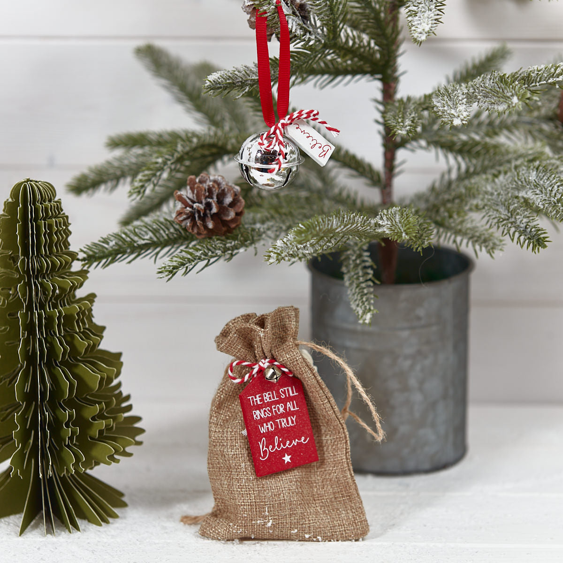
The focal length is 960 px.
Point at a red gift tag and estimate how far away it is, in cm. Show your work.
Pixel: (277, 424)
Edge pixels: (262, 374), (287, 467)
Size in the image = sqrt((287 - 262)^2 + (467 - 374)^2) = 96 px
Real size ≈ 6.2 cm
Depth = focal length * real size / size in the image = 960 * 6.2 / 96 = 62.0 cm
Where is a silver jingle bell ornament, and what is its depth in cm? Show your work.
Pixel: (265, 162)
Edge pixels: (234, 159), (298, 168)
Size in the image = sqrt((298 - 234)^2 + (168 - 159)^2) = 65 px
Real size ≈ 3.9 cm
Depth = focal length * real size / size in the image = 960 * 3.9 / 65 = 57.6 cm
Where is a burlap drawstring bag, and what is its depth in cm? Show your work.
Pixel: (288, 489)
Edge pixels: (261, 315), (293, 538)
Size in the image = sqrt((293 - 261)^2 + (538 - 315)^2) = 225 px
Real size ≈ 14.5 cm
Depth = focal length * real size / size in the image = 960 * 14.5 / 225 = 61.9 cm
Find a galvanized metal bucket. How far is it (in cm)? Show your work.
Pixel: (402, 358)
Edge pixels: (400, 248), (414, 471)
Size in the image = sqrt((414 - 400)^2 + (471 - 248)^2) = 223 px
Real size ≈ 16.2 cm
Depth = focal length * real size / size in the image = 960 * 16.2 / 223 = 69.7 cm
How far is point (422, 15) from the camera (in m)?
0.555
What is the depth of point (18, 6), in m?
0.775
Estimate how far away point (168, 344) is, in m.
0.855
